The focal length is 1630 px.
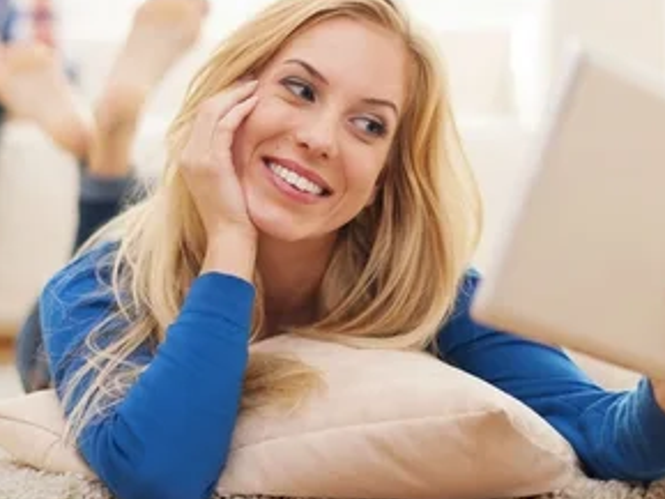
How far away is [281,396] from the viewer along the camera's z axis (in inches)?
52.4

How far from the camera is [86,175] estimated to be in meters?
2.09

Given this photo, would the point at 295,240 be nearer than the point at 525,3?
Yes

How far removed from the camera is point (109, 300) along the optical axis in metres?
1.43

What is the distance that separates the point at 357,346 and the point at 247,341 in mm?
159

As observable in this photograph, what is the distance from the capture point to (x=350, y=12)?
4.49 feet

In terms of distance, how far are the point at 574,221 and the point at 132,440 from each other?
15.2 inches

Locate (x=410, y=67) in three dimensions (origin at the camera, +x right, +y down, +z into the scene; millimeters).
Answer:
(66, -154, 1383)

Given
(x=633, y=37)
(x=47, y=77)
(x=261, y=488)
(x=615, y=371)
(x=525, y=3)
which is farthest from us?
(x=525, y=3)

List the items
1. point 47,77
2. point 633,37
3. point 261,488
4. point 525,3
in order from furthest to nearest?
point 525,3, point 633,37, point 47,77, point 261,488

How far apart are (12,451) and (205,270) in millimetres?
292

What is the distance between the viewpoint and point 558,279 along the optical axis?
108 centimetres

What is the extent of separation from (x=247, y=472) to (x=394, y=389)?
0.47ft

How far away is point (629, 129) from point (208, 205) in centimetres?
39

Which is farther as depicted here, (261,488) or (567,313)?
(261,488)

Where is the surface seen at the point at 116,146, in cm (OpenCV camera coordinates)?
(-27, -13, 206)

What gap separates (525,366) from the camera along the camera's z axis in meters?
1.47

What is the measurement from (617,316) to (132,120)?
3.49ft

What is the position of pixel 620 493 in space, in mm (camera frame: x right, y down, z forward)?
(232, 197, 1340)

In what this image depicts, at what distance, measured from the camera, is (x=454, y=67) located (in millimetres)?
3145

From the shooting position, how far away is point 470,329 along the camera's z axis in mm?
1493

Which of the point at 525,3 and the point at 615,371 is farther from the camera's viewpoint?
the point at 525,3

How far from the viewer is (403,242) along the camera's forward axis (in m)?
1.44
